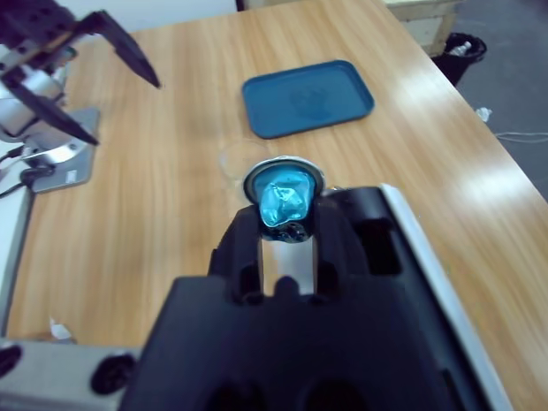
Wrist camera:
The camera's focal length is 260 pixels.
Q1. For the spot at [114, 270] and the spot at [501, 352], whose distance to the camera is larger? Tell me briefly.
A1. the spot at [114, 270]

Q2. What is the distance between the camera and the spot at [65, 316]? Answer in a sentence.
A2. I'd say 360 millimetres.

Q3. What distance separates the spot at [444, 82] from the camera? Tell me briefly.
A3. 527 millimetres from the camera.

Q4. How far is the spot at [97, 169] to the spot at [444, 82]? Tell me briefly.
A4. Around 691 millimetres, point to point.

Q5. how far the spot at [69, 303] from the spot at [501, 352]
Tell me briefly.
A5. approx 564 millimetres

